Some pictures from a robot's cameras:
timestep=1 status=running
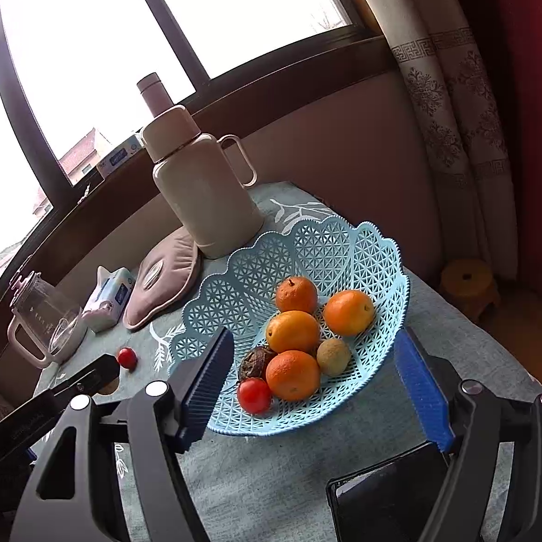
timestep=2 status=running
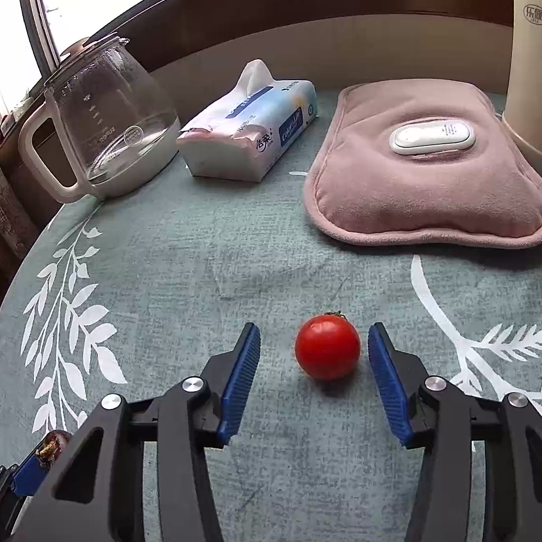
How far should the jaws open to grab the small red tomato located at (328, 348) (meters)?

0.03

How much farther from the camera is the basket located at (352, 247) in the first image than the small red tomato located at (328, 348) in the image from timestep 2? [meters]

0.15

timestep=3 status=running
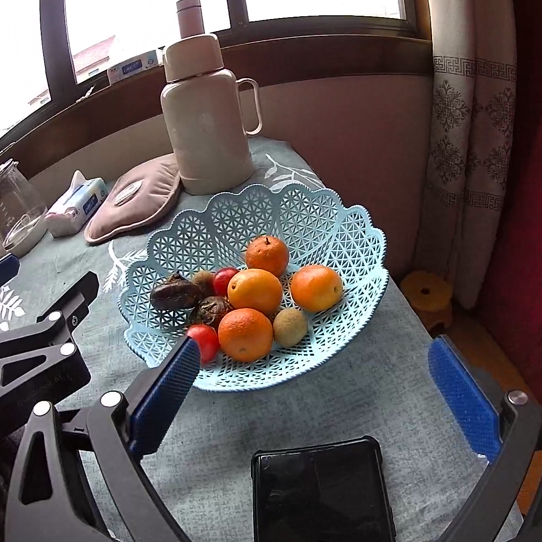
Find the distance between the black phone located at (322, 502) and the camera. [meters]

0.11

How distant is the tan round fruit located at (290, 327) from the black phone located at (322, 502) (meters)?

0.12

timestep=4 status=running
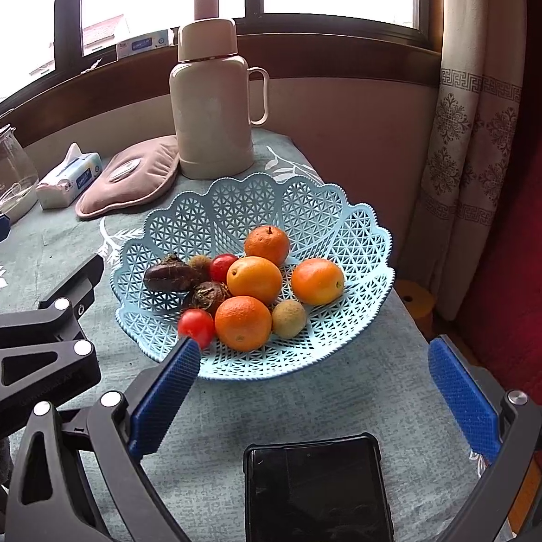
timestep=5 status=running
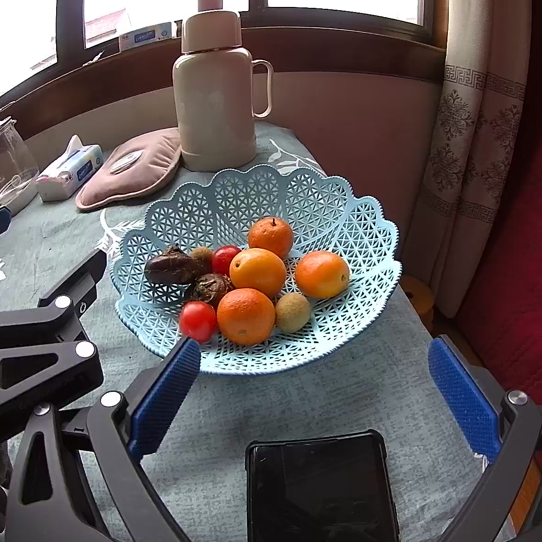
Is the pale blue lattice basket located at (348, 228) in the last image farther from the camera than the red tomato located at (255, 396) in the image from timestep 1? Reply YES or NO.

YES

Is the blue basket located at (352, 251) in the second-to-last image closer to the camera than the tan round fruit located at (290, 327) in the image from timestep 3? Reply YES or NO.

NO

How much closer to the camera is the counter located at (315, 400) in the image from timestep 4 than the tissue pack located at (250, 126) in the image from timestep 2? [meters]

0.04

